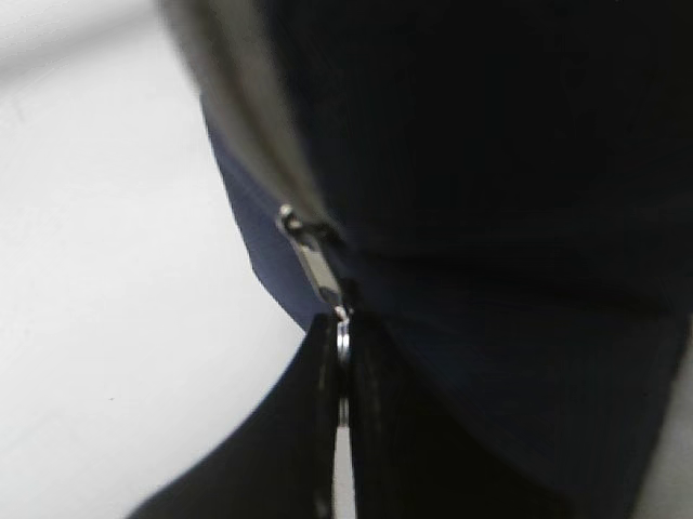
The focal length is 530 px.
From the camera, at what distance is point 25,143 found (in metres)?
0.303

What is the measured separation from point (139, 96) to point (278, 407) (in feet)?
0.942

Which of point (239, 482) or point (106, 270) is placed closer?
point (239, 482)

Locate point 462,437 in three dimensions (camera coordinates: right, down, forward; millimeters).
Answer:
(16, 27, 73)

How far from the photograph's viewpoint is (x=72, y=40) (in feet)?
1.269

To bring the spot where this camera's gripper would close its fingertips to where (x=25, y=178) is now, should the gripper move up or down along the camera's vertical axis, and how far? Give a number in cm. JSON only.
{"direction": "up", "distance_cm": 5.7}

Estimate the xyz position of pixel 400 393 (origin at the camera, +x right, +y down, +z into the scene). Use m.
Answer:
(0.008, 0.024, 0.085)

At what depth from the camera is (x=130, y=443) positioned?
0.568 ft

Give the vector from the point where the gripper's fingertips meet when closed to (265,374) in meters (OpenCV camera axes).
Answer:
(-0.027, 0.021, 0.061)

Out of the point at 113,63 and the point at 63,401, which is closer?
the point at 63,401

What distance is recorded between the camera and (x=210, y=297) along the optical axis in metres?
0.208

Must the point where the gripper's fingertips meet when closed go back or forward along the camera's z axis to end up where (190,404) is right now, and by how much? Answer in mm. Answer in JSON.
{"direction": "forward", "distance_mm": 58}

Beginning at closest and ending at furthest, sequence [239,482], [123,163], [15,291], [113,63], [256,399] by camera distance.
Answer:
[239,482] < [256,399] < [15,291] < [123,163] < [113,63]

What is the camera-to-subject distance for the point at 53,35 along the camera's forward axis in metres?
0.398

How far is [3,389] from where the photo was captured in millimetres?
194

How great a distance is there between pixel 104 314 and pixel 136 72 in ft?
0.628

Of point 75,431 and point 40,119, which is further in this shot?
point 40,119

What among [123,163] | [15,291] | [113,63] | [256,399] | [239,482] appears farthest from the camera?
[113,63]

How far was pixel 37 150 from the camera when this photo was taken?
29.6 cm

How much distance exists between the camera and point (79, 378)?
19.2 cm

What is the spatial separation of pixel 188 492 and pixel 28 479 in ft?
0.482

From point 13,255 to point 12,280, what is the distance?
0.63 inches

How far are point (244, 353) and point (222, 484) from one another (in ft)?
0.428

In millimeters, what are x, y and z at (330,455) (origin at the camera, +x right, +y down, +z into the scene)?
(-2, 28, 70)

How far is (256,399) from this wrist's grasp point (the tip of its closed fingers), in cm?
6.9

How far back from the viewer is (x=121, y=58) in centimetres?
35.6

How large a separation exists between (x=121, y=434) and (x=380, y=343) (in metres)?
0.118
